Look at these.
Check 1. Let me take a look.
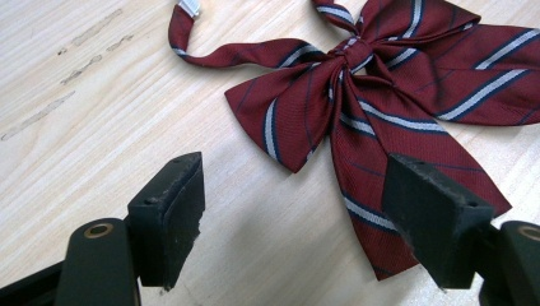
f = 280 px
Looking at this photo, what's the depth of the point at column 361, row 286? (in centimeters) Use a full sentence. Along the camera's viewing axis, the point at column 361, row 286 is 11.2 cm out.
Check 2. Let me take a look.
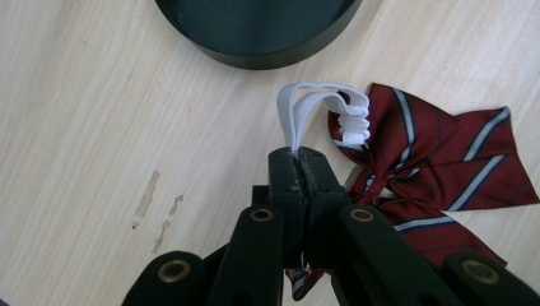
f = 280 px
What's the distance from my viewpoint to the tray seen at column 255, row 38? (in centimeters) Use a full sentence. The photo places the tray seen at column 255, row 38 at a depth of 19.9 cm.
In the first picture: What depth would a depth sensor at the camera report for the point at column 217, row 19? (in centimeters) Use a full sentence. From the lens, the point at column 217, row 19 is about 17.3 cm away.
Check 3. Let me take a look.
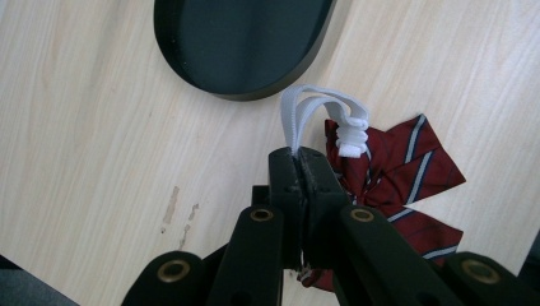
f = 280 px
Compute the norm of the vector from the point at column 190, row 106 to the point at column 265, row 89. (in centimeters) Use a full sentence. Measured point to point, the point at column 190, row 106 and the point at column 265, row 89 are 8.5 cm apart.
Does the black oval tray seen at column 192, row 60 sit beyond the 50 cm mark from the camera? nope
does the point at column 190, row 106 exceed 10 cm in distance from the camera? yep
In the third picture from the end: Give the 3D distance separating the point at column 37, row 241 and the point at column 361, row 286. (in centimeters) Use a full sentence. As the crow flies, the point at column 37, row 241 to the point at column 361, row 286 is 15.3 cm.
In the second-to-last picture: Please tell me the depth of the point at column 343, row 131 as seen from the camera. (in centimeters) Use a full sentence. Seen from the camera, the point at column 343, row 131 lies at a depth of 17.7 cm.
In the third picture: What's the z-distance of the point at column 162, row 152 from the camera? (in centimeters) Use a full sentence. The camera is separated from the point at column 162, row 152 by 27.7 cm.
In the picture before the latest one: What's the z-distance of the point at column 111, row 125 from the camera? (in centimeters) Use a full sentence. The scene depth at the point at column 111, row 125 is 22.1 cm.
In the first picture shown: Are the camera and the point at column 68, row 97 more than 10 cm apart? yep
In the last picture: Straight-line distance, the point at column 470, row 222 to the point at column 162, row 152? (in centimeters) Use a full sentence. The straight-line distance between the point at column 470, row 222 and the point at column 162, row 152 is 27.8 cm.
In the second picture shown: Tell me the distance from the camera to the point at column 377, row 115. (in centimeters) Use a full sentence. The estimated depth of the point at column 377, row 115 from the camera is 18.0 cm.
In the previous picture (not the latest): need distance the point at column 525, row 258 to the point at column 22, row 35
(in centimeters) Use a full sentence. The vector from the point at column 525, row 258 to the point at column 22, row 35 has a length of 41.4 cm.
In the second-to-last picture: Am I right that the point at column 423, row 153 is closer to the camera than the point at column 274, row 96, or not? yep
